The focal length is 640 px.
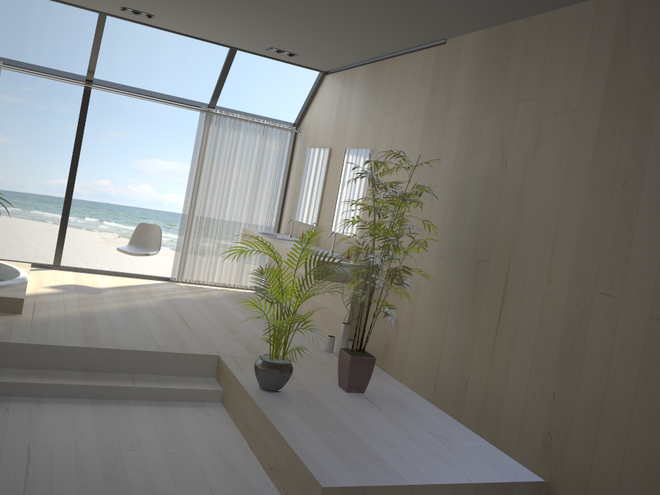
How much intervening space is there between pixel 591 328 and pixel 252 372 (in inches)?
92.6

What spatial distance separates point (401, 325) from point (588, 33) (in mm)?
2593

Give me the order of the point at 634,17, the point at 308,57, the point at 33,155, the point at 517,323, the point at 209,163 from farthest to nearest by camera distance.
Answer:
the point at 33,155 > the point at 209,163 > the point at 308,57 > the point at 517,323 > the point at 634,17

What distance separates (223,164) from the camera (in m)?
7.65

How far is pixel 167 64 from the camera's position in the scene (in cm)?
1702

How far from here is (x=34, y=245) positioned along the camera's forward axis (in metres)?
16.6

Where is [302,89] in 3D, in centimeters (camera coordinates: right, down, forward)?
(-77, -441, 1774)

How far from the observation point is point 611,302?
3.34 metres

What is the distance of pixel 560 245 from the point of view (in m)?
3.71

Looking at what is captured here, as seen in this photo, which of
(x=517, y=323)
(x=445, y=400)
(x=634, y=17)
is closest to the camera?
(x=634, y=17)

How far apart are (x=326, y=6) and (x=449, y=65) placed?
1.08m

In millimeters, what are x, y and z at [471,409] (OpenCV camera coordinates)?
(926, 1058, 4287)

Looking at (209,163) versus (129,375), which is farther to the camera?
(209,163)

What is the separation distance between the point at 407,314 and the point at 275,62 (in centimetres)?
1383

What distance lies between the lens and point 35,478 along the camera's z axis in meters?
3.23

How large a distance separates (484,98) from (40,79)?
14.5 meters

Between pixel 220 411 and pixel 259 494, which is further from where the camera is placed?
pixel 220 411

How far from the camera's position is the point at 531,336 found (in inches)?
152

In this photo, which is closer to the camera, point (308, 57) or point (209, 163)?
point (308, 57)

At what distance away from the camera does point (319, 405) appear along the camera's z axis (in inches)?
166

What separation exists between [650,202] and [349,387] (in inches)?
92.8

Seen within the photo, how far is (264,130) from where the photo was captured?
7.83 metres

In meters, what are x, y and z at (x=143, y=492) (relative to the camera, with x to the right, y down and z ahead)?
(-0.92, 1.20, 3.28)
